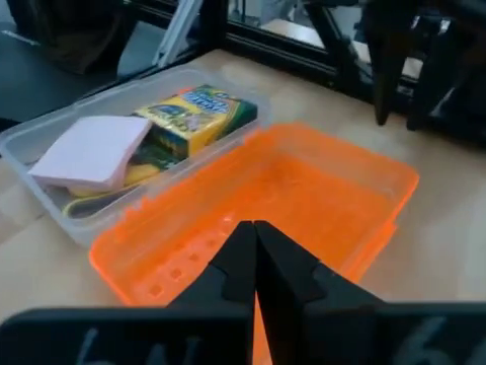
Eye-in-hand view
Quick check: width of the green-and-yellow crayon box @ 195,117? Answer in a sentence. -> From the image, the width of the green-and-yellow crayon box @ 195,117 is estimated at 9.4 cm.
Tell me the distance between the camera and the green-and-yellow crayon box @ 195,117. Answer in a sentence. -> The green-and-yellow crayon box @ 195,117 appears at a camera distance of 30.9 cm.
